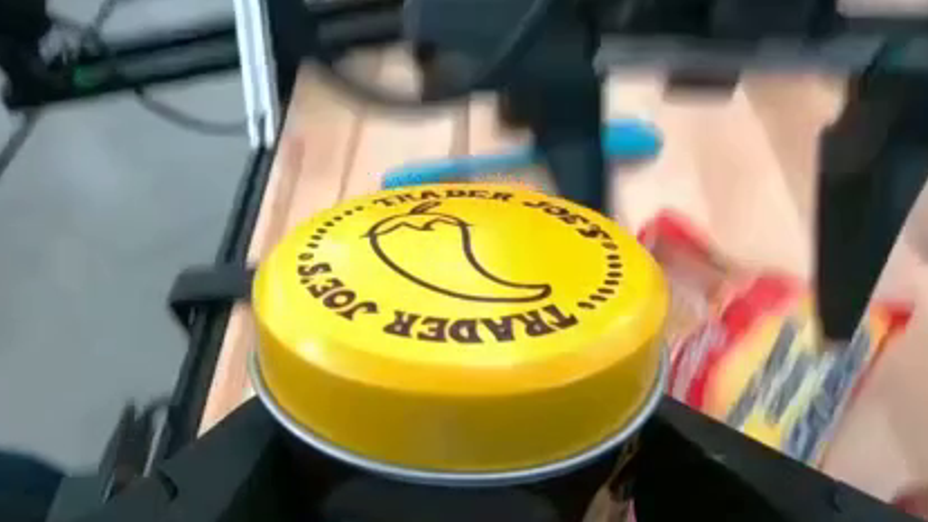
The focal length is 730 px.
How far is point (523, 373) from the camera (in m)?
0.068
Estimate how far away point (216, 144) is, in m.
2.157
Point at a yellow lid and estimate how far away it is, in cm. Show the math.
Location: (460, 301)
Edges: (258, 329), (660, 329)
Span in the image = 660 - 258 = 402 px
Real span ≈ 4.2 cm
Distance = focal length · real span / span in the image = 730 · 4.2 / 402 = 7.6 cm
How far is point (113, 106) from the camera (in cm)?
246.2
